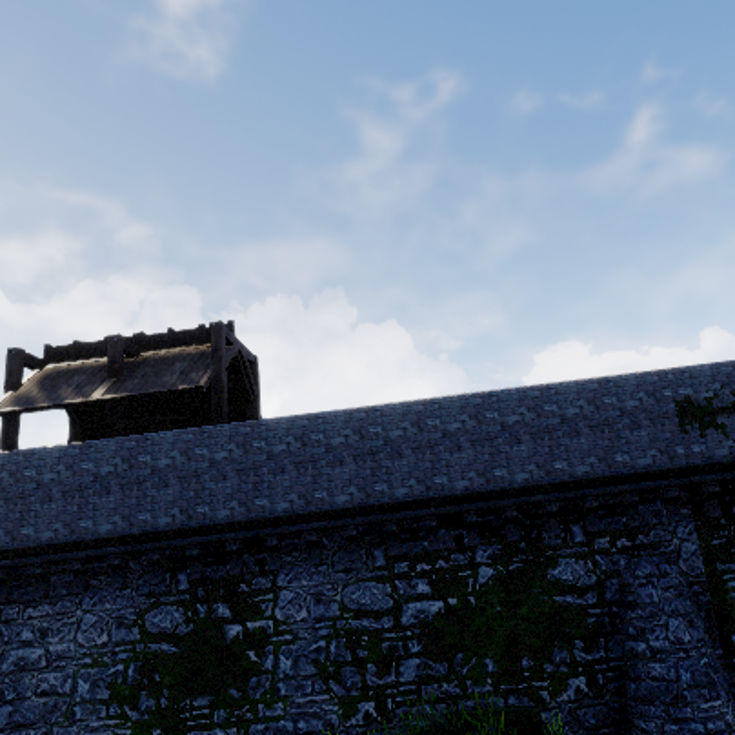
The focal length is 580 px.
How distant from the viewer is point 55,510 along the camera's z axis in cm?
1566

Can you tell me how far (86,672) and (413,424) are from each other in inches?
397

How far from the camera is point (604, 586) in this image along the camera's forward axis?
517 inches

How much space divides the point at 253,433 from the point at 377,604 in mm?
5367

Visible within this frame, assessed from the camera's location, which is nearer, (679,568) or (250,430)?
(679,568)

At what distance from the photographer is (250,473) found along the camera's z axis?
1509 cm

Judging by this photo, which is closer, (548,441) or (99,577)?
(548,441)

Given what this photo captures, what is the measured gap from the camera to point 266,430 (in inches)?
607

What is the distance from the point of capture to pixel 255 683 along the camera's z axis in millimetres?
13853

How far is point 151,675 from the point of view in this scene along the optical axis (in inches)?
565

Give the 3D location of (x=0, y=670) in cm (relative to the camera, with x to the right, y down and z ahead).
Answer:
(-899, 758, 1505)

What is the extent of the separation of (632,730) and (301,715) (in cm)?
764

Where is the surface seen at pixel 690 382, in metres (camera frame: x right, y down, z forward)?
(8.20, 0.41, 13.89)

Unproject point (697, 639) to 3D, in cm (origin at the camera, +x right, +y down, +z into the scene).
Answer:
(733, 607, 1167)

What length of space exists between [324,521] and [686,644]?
29.0 feet

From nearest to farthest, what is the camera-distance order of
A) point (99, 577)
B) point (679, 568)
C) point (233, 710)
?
1. point (679, 568)
2. point (233, 710)
3. point (99, 577)

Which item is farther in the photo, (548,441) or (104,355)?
(104,355)

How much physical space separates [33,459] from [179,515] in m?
4.31

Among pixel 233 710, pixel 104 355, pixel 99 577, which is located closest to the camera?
pixel 233 710

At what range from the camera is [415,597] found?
45.4 ft

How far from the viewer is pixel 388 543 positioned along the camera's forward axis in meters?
14.3

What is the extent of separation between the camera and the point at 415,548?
46.7ft

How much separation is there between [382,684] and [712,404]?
34.8 ft
